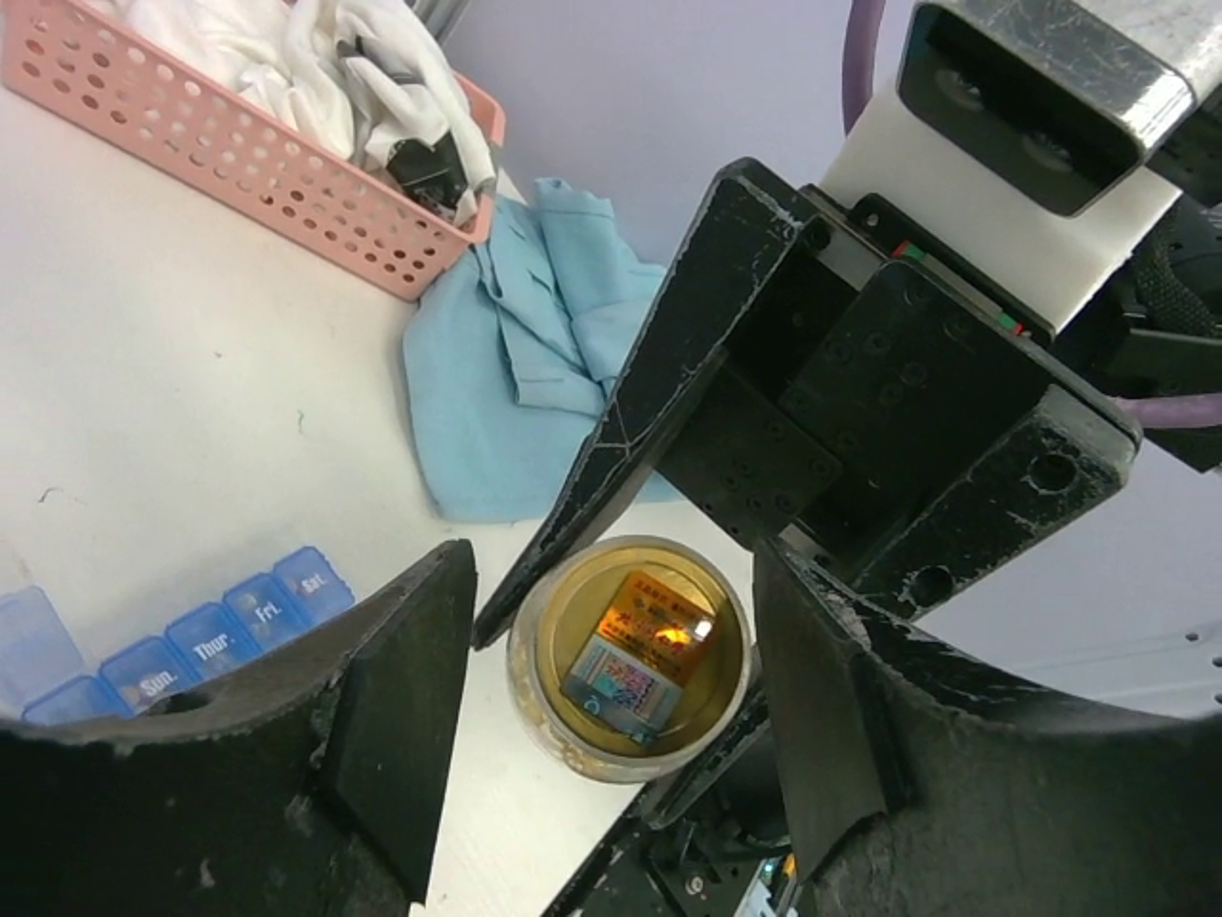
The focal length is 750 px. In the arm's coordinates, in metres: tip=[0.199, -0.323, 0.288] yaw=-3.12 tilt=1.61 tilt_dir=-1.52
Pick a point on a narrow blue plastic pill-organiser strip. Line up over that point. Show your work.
Narrow blue plastic pill-organiser strip: pixel (270, 610)
Spot straight below the gripper: (517, 620)
Offset right in the picture: about -0.008 m
Offset up in the picture: about 0.101 m
Picture right, in the arm's axes = (cos(yaw), sin(yaw)) = (cos(-3.12), sin(-3.12)) = (-1.000, -0.022)
Picture up, in the arm's axes = (-sin(yaw), cos(yaw)) = (0.022, -1.000)
Move = offset right * picture right + offset up * picture up = -0.008 * (-1.000, -0.022) + 0.101 * (0.022, -1.000) = (0.010, -0.101) m
Target = tip + move = (0.199, -0.323) + (0.010, -0.101) = (0.209, -0.424) m
Distance to move = sqrt(0.010^2 + (-0.101)^2) = 0.101 m
Lined up already (within 0.02 m)? 0.101 >= 0.02, so no
